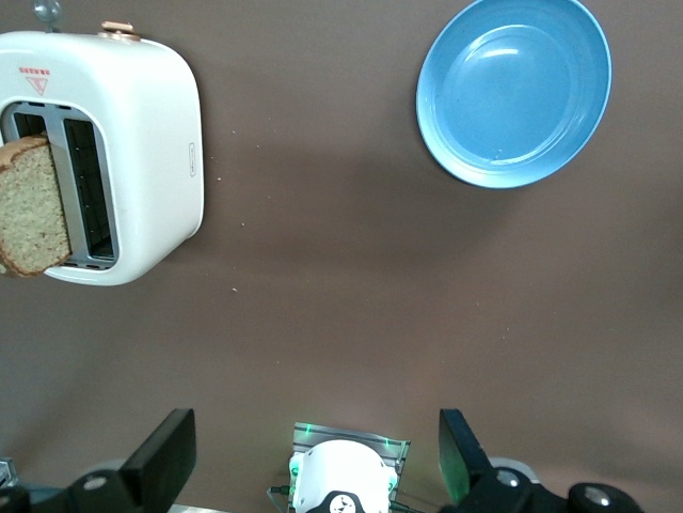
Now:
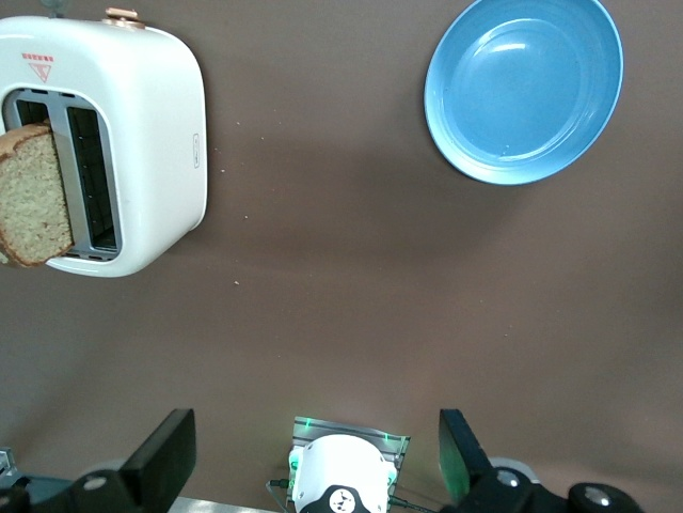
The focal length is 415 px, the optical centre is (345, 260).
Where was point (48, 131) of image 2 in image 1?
[45, 143]
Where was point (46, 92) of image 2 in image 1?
[43, 105]
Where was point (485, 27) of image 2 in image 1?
[474, 33]
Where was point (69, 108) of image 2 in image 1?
[66, 120]
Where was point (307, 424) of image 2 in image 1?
[308, 430]
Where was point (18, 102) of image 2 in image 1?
[16, 114]
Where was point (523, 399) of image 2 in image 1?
[522, 401]
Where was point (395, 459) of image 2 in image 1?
[396, 464]
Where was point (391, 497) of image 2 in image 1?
[392, 502]
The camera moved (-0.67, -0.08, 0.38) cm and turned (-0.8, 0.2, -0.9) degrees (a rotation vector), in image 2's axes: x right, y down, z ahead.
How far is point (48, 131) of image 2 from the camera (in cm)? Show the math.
Same point in image 1: (45, 143)
Lens distortion: small
Without the rotation = (45, 143) rotated by (0.8, -0.2, 0.9) degrees = (43, 132)
Shift in x = 43 - 48 = -5 px, too small to triangulate
Estimated depth ~ 34.6 cm
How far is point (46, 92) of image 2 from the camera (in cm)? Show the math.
Same point in image 1: (43, 105)
Lens distortion: small
Without the rotation = (43, 105) rotated by (0.8, -0.2, 0.9) degrees = (42, 93)
Shift in x = 42 - 46 = -4 px, too small to triangulate
Estimated depth ~ 33.2 cm
